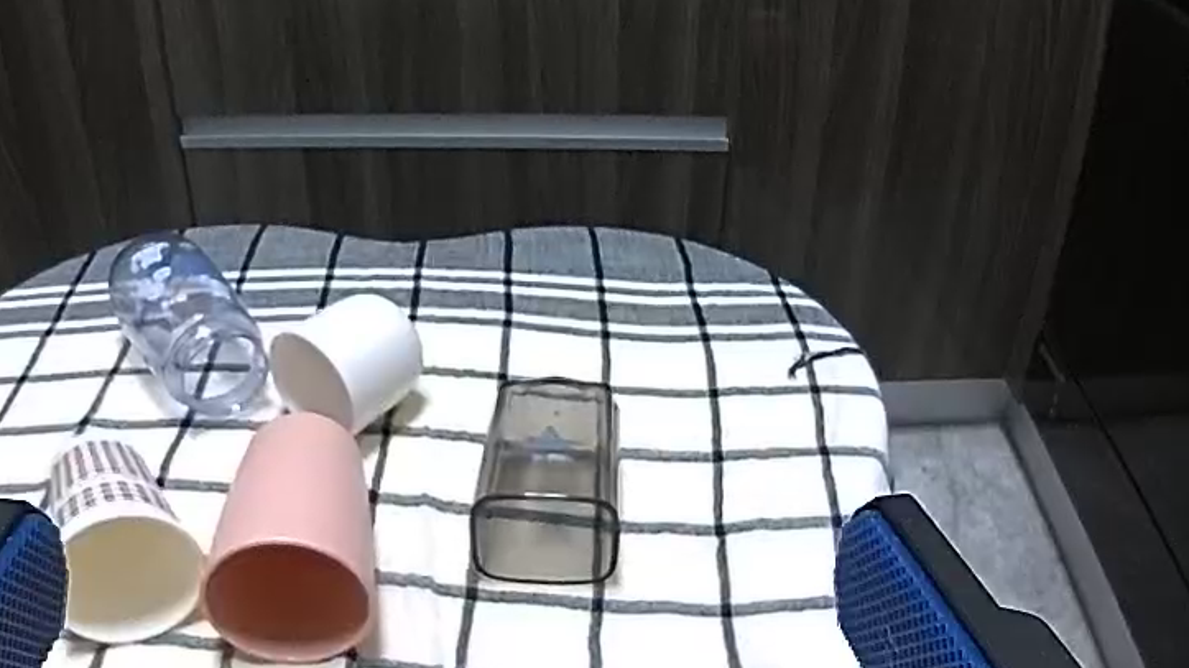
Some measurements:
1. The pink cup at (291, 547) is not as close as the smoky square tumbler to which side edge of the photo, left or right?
Right.
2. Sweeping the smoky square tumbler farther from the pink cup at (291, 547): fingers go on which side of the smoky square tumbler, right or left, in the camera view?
Left.
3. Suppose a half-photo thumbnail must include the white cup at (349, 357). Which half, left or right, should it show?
Left.
